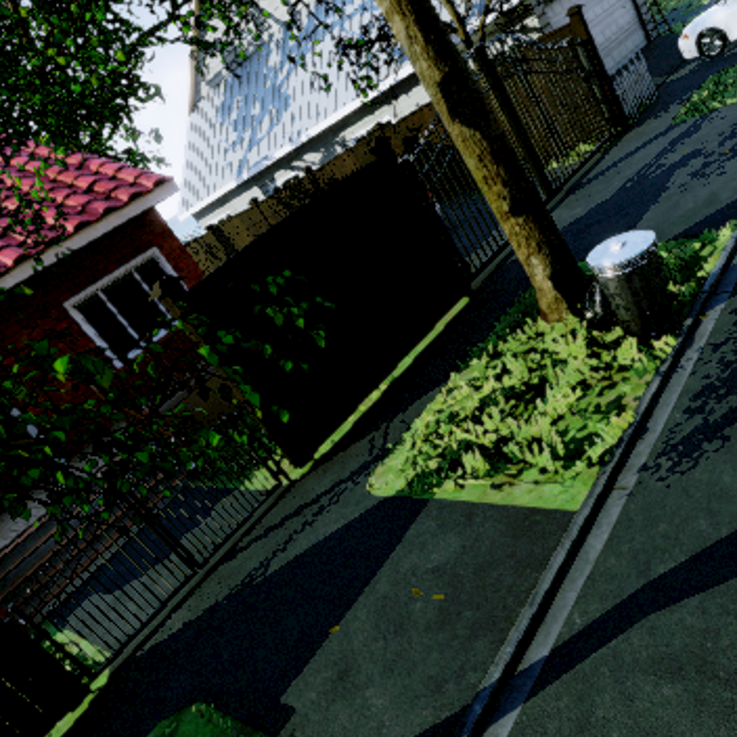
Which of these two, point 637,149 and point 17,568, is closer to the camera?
point 17,568

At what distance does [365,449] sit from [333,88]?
16.2 meters

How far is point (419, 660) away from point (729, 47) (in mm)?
16862

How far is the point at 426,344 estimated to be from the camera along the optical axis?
9.64 m

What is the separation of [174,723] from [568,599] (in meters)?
3.29

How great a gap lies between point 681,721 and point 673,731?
0.07 metres

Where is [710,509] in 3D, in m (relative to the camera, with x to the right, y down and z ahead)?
(2.24, 0.92, 4.07)

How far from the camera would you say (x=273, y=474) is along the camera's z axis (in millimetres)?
8027

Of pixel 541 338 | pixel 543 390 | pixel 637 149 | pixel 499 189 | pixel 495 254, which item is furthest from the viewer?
pixel 637 149

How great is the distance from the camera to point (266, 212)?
921 inches

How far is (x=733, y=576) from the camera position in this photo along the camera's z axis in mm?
3556

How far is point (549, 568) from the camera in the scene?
4.48 meters

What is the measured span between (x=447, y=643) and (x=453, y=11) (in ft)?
44.4

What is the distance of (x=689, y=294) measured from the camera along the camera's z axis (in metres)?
6.66

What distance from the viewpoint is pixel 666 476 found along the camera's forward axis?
460 centimetres

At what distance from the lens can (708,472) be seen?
437 cm

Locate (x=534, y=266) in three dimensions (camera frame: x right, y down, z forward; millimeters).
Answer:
(1898, -1137, 7389)

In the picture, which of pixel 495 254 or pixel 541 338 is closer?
pixel 541 338

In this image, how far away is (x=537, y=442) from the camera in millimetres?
5874

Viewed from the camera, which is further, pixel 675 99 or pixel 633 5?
pixel 633 5

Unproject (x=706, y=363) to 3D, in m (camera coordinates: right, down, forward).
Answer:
(2.95, -0.05, 5.48)

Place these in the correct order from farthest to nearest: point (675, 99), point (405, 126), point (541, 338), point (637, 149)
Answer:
point (405, 126) > point (675, 99) > point (637, 149) > point (541, 338)

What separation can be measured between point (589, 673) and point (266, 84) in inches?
969
